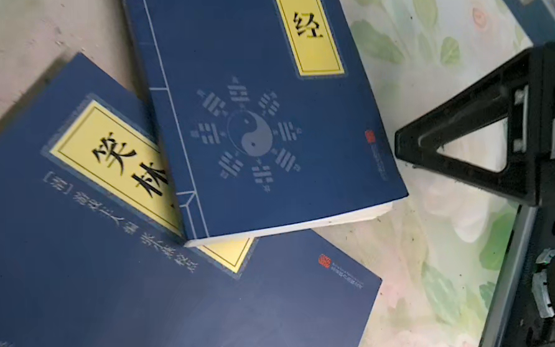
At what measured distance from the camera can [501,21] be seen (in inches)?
17.14

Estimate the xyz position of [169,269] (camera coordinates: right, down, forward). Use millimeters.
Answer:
(-48, 42, 192)

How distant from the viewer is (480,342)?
0.29m

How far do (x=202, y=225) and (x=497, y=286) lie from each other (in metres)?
0.26

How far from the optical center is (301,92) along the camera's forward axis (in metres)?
0.25

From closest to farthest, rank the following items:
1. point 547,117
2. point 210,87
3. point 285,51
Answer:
point 547,117 < point 210,87 < point 285,51

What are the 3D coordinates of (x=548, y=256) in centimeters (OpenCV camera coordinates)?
(22.9, 6.4, 32.2)

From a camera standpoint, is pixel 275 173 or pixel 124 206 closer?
pixel 124 206

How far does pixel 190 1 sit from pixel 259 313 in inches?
6.13

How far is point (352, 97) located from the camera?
258mm

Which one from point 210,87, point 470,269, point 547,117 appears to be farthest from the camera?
point 470,269

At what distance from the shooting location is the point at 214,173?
8.07 inches

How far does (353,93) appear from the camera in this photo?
260 mm

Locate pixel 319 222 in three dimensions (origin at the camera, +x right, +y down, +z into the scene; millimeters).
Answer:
(23, 26, 223)

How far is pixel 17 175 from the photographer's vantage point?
182mm

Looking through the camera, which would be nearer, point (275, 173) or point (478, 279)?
point (275, 173)

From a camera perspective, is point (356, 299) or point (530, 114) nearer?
point (530, 114)

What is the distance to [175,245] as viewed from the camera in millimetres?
197

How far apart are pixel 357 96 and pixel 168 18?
110mm

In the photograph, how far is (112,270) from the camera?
0.600ft

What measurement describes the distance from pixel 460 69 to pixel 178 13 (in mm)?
252

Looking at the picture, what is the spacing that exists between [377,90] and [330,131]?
0.09 m

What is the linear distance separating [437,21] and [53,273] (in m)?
0.34
